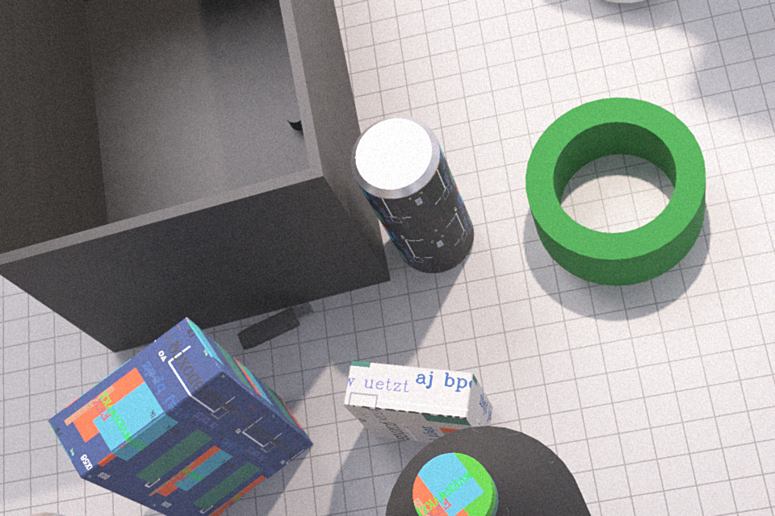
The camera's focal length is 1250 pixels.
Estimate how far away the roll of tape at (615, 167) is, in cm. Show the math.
Real span ≈ 12.0 cm
Endpoints: (615, 97), (615, 285)
Apparent span = 285 - 97 = 188 px
Depth = focal length * real span / apparent span = 1250 * 12.0 / 188 = 79.8 cm
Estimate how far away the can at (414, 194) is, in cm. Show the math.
Real span ≈ 5.0 cm
Endpoints: (376, 214), (452, 176)
Apparent span = sqrt((452 - 376)^2 + (214 - 176)^2) = 85 px
Depth = focal length * real span / apparent span = 1250 * 5.0 / 85 = 73.5 cm
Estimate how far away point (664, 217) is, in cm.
76.2
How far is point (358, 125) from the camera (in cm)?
88.6
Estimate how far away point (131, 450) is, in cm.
65.9
